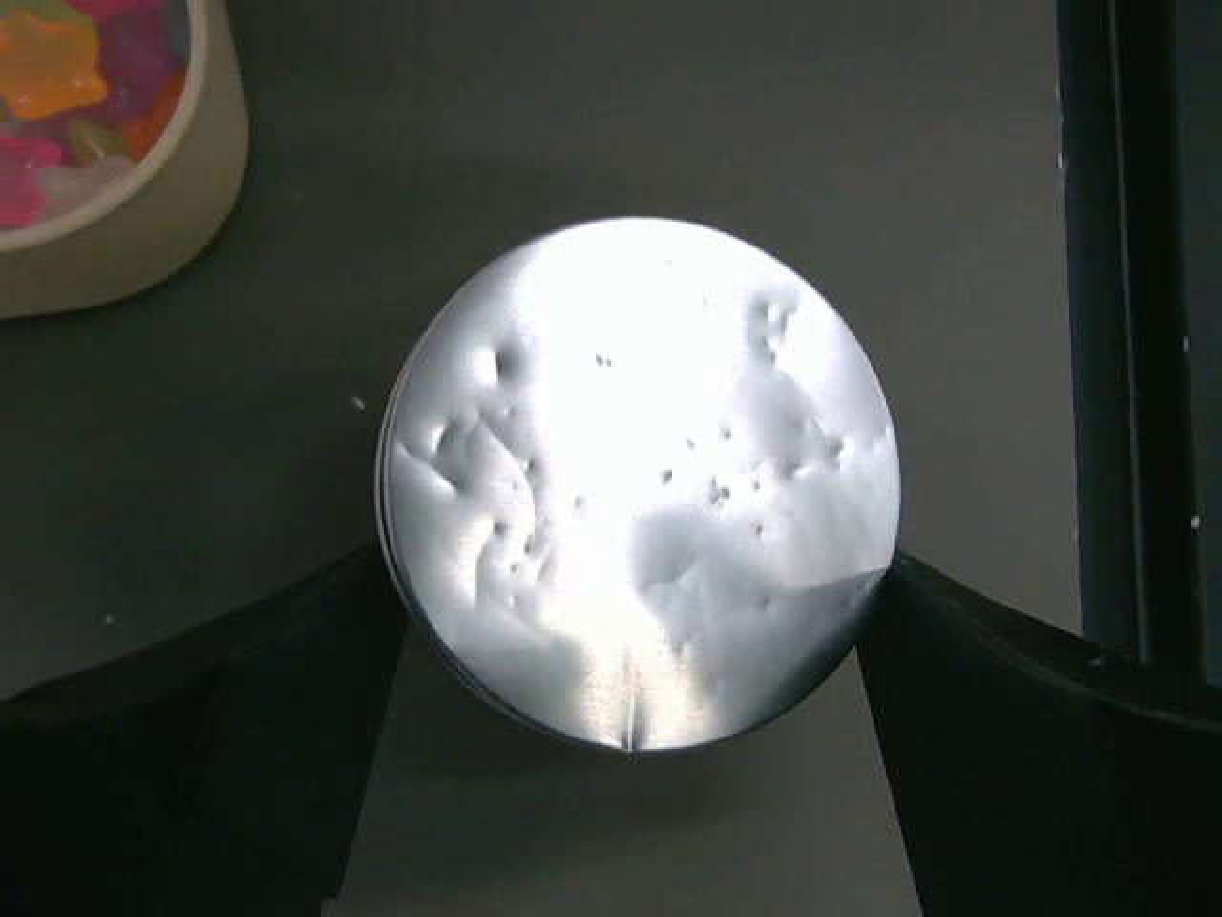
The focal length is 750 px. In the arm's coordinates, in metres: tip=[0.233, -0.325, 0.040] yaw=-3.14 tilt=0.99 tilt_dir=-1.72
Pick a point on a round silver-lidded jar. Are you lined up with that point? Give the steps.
Round silver-lidded jar: at (638, 463)
Where the gripper would land, going straight down: (625, 555)
Error right in the picture ≈ -0.007 m
Error up in the picture ≈ 0.015 m
Picture right, in the arm's axes = (cos(yaw), sin(yaw)) = (cos(-3.14), sin(-3.14)) = (-1.000, -0.002)
Picture up, in the arm's axes = (-sin(yaw), cos(yaw)) = (0.002, -1.000)
Move = error right × picture right + error up × picture up = -0.007 × (-1.000, -0.002) + 0.015 × (0.002, -1.000) = (0.007, -0.015) m
New position = tip + move = (0.233, -0.325) + (0.007, -0.015) = (0.240, -0.340) m
Length of the move = √(0.007² + (-0.015)²) = 0.017 m
Lined up (within 0.02 m)? 0.017 < 0.02, so yes
